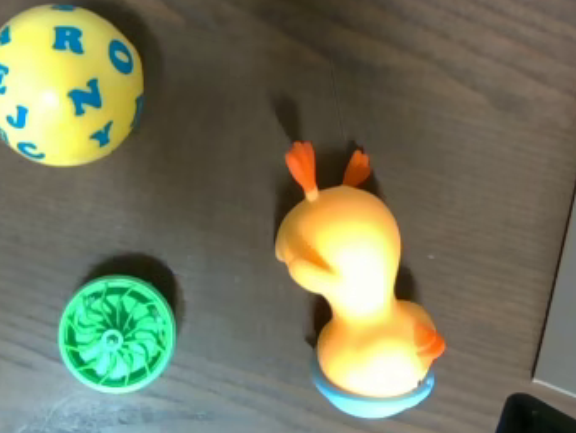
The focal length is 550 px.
Estimate the camera's range to the spot at pixel (x=492, y=176).
a: 15.1 cm b: 29.6 cm
b
What's the z-distance of the spot at pixel (x=24, y=190) from the camera?
a: 14.3 cm b: 25.0 cm
b
what depth is the spot at pixel (x=56, y=141) at
a: 20.4 cm b: 42.9 cm
a
What's the camera's distance to the spot at pixel (x=105, y=166)?
a: 99.7 cm b: 50.8 cm c: 25.9 cm
c
